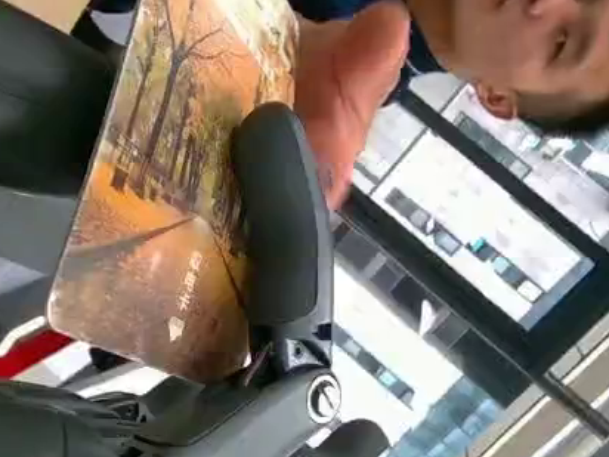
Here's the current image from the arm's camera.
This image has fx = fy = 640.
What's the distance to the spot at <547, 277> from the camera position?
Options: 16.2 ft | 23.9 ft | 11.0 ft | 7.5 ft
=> 11.0 ft
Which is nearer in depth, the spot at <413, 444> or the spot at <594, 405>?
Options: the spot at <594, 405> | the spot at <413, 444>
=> the spot at <594, 405>
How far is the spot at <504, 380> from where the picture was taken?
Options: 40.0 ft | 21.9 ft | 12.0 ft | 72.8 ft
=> 12.0 ft
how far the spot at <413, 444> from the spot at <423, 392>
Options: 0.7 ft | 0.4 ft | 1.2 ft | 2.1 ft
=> 1.2 ft
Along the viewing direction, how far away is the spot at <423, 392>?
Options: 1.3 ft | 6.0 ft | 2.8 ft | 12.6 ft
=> 12.6 ft
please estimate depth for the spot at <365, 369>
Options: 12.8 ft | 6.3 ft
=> 12.8 ft
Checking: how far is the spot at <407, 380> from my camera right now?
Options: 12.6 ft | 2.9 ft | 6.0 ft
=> 12.6 ft
